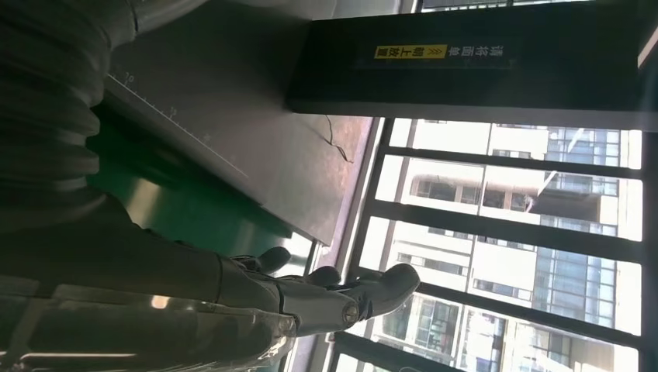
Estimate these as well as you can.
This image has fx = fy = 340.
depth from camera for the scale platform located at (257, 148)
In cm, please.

41.4 cm

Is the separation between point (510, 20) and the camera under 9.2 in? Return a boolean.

false

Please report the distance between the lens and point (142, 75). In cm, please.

25.6 cm

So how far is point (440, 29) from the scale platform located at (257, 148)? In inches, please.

10.5 in

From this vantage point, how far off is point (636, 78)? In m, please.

0.313 m

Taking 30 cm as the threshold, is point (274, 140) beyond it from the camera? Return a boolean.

true

